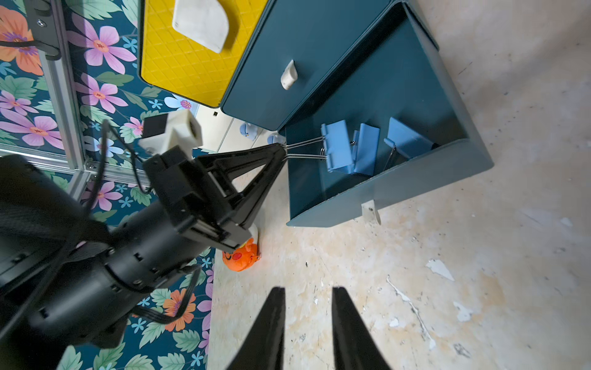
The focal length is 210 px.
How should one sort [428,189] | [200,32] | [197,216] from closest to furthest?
[197,216]
[200,32]
[428,189]

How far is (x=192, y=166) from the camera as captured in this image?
0.471ft

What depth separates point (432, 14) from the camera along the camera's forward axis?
0.213 meters

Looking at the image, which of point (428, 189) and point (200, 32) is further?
point (428, 189)

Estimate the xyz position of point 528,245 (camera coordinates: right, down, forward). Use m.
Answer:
(0.142, 0.039, 0.131)

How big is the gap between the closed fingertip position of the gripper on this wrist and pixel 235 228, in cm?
8.0

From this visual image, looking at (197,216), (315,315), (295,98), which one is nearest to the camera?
(197,216)

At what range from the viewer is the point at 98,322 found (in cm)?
12.9

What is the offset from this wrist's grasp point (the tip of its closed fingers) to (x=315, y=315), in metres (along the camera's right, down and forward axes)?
(0.013, 0.110, 0.167)

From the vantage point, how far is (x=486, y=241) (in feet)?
0.483

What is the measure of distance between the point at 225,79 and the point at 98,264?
0.169 metres

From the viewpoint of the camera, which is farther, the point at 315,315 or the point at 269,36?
the point at 315,315

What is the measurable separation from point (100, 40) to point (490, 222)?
0.647 m

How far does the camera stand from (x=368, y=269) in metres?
0.216

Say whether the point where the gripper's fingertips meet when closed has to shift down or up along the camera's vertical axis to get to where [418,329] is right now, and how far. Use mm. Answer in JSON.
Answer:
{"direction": "down", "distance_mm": 64}

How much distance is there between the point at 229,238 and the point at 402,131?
180 mm

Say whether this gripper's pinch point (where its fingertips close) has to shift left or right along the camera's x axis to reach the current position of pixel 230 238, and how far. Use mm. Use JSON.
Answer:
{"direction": "left", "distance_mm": 58}

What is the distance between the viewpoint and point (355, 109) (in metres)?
0.268

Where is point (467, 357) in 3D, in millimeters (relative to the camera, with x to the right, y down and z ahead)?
(113, 115, 143)

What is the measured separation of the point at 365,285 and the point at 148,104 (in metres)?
0.615

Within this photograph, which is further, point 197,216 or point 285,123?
point 285,123

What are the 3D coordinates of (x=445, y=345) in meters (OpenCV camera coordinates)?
(0.105, 0.116, 0.154)

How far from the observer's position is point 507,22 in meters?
0.162

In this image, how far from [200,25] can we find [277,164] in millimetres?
113

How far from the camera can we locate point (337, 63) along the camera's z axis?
196 millimetres

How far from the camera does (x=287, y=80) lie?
0.611 feet

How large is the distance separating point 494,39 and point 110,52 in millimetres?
616
